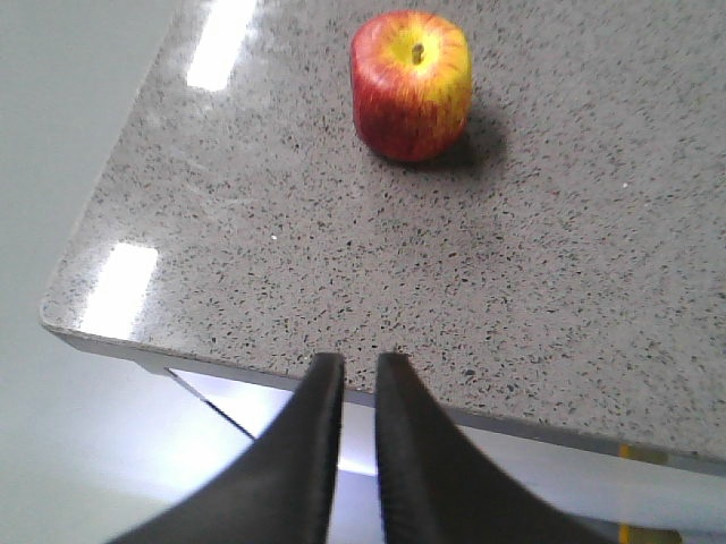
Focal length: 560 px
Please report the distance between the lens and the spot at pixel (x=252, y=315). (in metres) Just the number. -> 0.286
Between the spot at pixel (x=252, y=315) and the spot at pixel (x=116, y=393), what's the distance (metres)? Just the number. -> 1.010
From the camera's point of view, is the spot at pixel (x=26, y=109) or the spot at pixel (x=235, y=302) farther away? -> spot at pixel (x=26, y=109)
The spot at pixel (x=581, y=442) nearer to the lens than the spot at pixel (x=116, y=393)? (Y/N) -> Y
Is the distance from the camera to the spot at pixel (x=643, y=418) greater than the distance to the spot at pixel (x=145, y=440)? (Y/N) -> N
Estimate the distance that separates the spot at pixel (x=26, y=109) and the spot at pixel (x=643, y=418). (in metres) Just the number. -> 1.538
